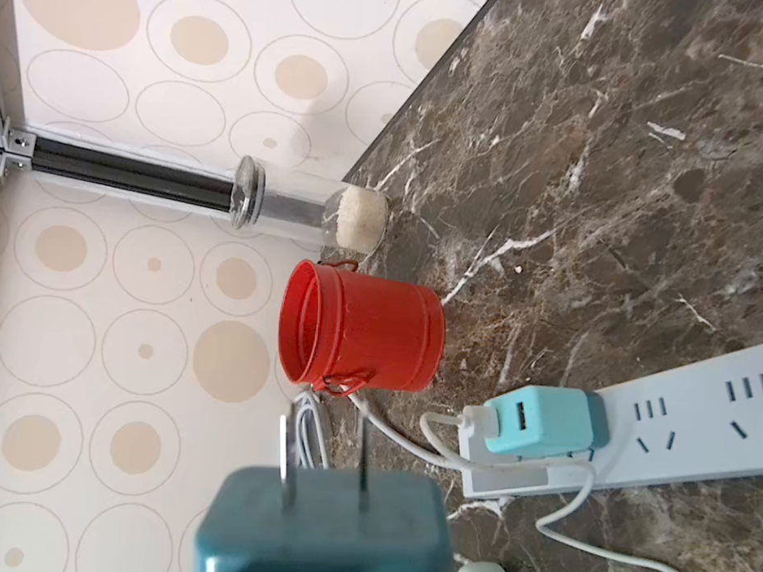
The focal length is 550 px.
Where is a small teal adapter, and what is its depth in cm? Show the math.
Location: (549, 417)
Opposite edges: (498, 423), (607, 420)
Span in the image = √((607 − 498)² + (423 − 420)²) = 109 px
Real span ≈ 5.3 cm
Depth = focal length × real span / span in the image = 550 × 5.3 / 109 = 26.7 cm
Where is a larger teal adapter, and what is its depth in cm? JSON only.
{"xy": [321, 563], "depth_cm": 8.2}
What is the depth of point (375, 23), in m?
0.539
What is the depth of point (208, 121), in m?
0.667
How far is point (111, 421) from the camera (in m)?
0.655
